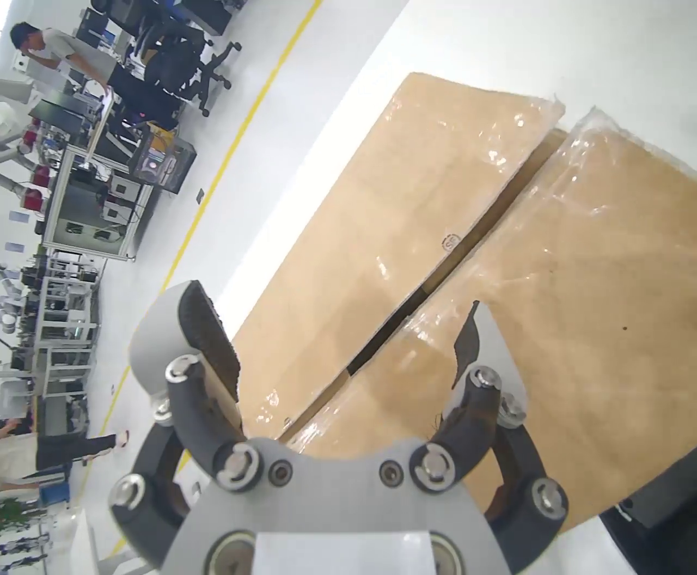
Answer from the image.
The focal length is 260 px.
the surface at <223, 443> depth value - 6 cm
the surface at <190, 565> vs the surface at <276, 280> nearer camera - the surface at <190, 565>
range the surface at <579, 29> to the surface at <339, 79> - 141 cm
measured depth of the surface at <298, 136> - 149 cm
